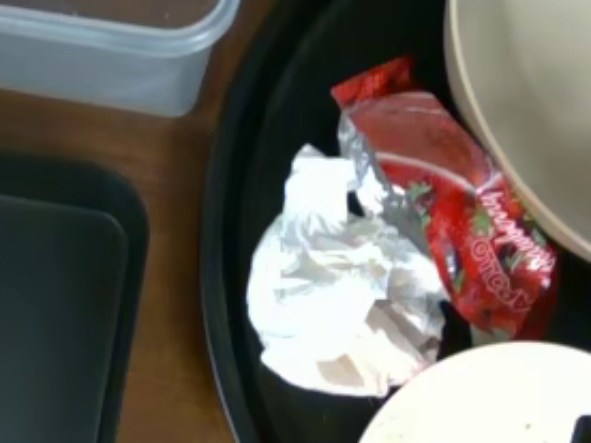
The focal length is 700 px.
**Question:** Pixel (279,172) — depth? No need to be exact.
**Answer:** 28 cm

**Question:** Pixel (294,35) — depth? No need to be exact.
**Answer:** 29 cm

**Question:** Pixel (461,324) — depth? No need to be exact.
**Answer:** 28 cm

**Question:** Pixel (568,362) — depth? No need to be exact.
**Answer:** 23 cm

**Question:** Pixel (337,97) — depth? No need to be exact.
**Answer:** 27 cm

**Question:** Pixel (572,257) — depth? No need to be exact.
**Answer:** 30 cm

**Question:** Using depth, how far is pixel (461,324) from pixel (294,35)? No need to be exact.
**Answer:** 13 cm

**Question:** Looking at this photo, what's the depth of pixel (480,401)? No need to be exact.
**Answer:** 24 cm

